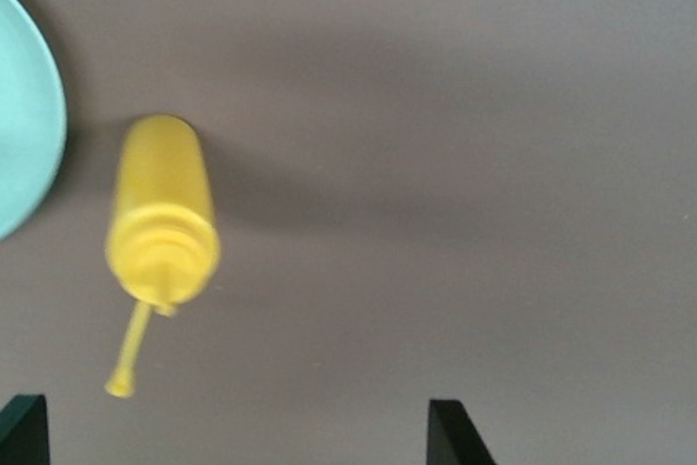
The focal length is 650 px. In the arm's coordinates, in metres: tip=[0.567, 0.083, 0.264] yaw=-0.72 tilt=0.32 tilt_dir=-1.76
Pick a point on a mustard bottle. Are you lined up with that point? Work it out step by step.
Mustard bottle: pixel (160, 219)
Where the gripper would land: (196, 115)
Offset right in the image ≈ -0.021 m
Offset up in the image ≈ -0.003 m
Image right, in the arm's axes = (cos(yaw), sin(yaw)) = (cos(-0.72), sin(-0.72)) = (0.752, -0.659)
Image up, in the arm's axes = (-sin(yaw), cos(yaw)) = (0.659, 0.752)
Move = offset right · image right + offset up · image up = -0.021 · (0.752, -0.659) + (-0.003) · (0.659, 0.752) = (-0.018, 0.012) m
Goal = tip + move = (0.567, 0.083) + (-0.018, 0.012) = (0.549, 0.095) m
Length of the move = √((-0.018)² + 0.012²) = 0.022 m
Lined up (within 0.02 m)? 0.022 ≥ 0.02, so no
